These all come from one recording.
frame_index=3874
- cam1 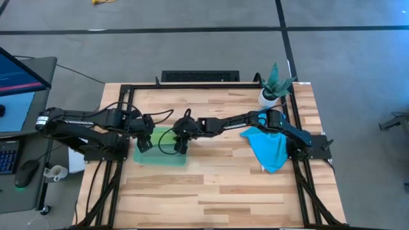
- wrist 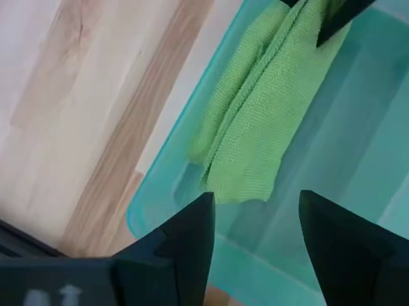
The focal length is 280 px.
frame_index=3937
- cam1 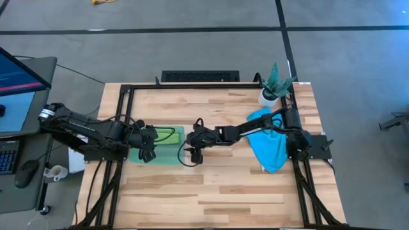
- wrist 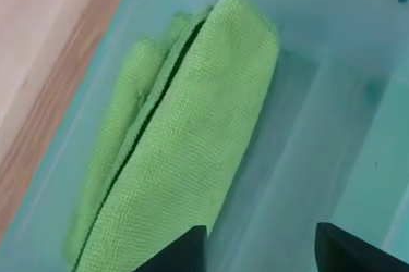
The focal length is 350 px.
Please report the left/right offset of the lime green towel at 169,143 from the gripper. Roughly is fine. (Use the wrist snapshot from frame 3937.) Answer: 4 centimeters left.
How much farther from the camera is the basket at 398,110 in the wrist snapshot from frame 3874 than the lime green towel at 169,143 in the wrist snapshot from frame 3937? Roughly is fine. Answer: 6 centimeters.
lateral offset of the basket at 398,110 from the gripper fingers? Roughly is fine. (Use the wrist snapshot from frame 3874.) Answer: 13 centimeters right.
